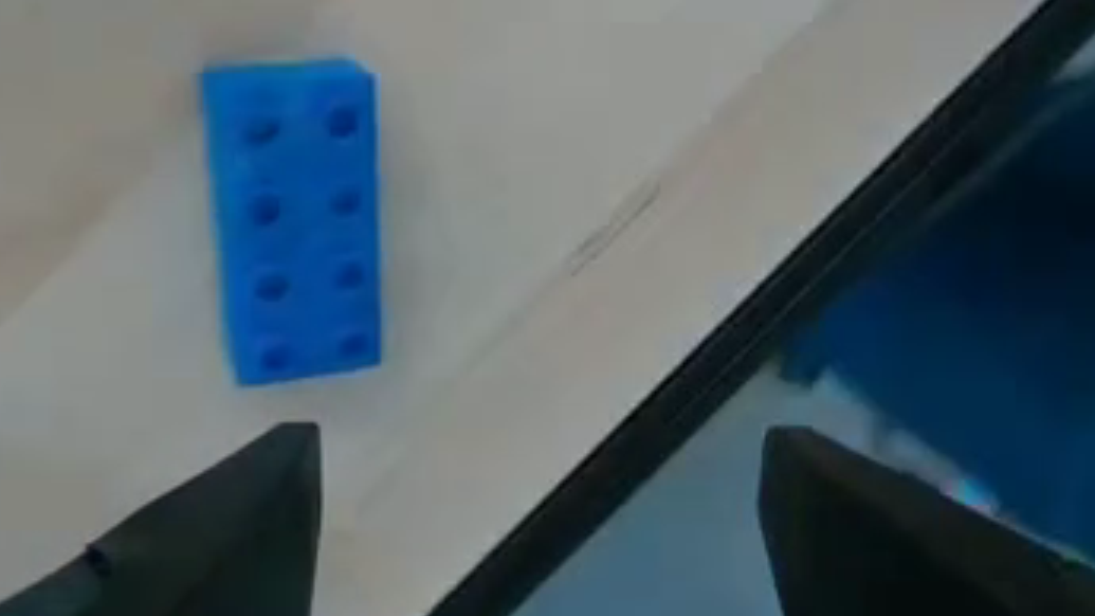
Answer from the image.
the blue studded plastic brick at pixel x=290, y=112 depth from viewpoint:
19.9 cm
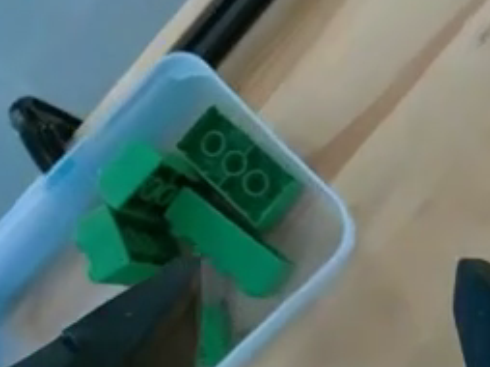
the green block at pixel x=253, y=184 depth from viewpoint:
31.9 cm
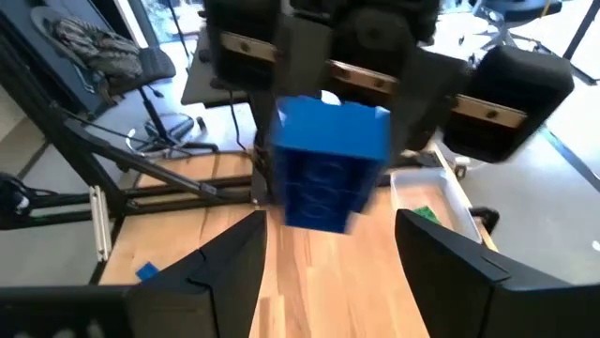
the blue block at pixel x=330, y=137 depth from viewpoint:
9.5 cm
